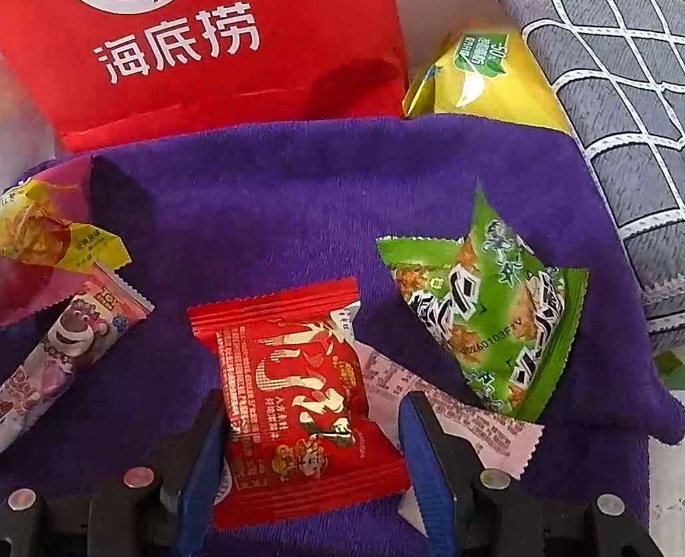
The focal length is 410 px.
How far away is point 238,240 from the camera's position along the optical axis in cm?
20.1

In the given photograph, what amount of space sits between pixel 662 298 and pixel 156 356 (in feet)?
0.724

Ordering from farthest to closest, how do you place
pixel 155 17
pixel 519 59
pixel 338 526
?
pixel 519 59
pixel 155 17
pixel 338 526

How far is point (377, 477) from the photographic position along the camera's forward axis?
0.335 ft

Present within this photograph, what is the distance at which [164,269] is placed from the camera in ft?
0.648

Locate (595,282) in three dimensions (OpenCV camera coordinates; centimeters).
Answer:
(10.1, 0.0, 14.0)

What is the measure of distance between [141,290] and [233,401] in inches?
4.68

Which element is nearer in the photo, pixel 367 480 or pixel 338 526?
pixel 367 480

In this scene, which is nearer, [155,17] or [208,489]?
[208,489]

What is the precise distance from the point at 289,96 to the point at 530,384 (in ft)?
0.566

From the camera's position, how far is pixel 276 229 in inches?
7.90

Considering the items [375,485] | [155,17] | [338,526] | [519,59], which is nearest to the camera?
[375,485]

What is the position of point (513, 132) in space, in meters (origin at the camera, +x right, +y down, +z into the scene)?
(0.083, -0.070, 0.175)

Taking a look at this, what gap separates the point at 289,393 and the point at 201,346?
0.261 ft

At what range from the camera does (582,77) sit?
0.156 meters

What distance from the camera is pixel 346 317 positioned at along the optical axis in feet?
0.410

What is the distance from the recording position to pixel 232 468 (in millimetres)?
96

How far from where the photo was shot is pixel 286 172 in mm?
209

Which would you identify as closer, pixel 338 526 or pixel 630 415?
pixel 630 415

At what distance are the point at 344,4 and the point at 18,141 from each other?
244 millimetres

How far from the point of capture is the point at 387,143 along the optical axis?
192 millimetres

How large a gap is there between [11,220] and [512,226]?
9.60 inches

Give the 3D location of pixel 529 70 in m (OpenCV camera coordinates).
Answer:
(0.102, -0.112, 0.182)
